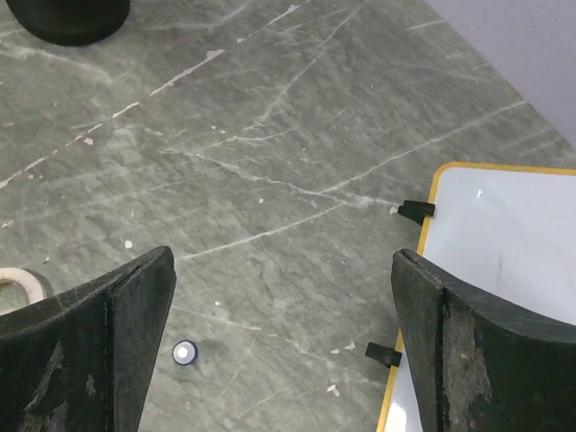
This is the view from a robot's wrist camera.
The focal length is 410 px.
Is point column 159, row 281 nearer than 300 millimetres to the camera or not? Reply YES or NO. YES
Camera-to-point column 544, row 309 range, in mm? 337 millimetres
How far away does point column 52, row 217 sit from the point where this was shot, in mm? 377 millimetres
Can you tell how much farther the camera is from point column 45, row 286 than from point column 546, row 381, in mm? 298 millimetres
